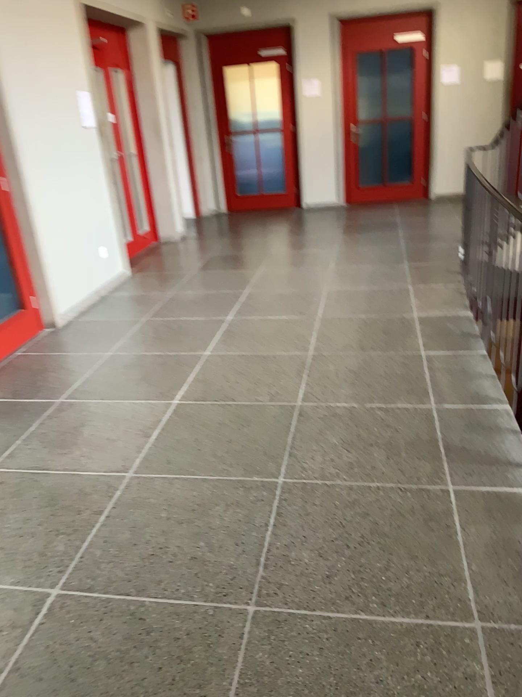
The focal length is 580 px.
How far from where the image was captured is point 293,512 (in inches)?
89.7

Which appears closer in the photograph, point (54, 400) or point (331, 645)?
point (331, 645)

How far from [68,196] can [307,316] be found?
7.31 feet

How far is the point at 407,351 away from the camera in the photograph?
359cm

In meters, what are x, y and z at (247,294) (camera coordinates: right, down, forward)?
(-0.12, -0.44, 4.90)

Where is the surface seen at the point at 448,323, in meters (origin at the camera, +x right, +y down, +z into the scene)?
(1.27, -0.15, 3.95)

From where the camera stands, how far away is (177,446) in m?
2.79

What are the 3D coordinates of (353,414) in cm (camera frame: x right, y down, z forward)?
(46, 34, 293)

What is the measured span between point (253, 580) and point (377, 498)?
627 millimetres

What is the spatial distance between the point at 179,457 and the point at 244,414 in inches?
18.5

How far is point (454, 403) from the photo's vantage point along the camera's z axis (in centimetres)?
295

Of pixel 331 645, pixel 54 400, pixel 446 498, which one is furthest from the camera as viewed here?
pixel 54 400

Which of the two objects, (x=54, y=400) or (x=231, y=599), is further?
(x=54, y=400)

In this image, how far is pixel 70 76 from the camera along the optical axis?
4793 mm

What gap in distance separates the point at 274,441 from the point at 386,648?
1.19m

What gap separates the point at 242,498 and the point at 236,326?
1988mm

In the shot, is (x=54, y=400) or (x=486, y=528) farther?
(x=54, y=400)

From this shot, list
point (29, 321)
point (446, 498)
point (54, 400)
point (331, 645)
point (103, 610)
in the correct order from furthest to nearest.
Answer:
point (29, 321) > point (54, 400) > point (446, 498) > point (103, 610) > point (331, 645)

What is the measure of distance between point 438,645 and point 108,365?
105 inches

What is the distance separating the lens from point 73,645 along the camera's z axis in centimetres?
179

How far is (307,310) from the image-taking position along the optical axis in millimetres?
4422

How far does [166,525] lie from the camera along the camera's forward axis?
2.27 meters

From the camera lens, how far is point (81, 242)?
4.98 meters
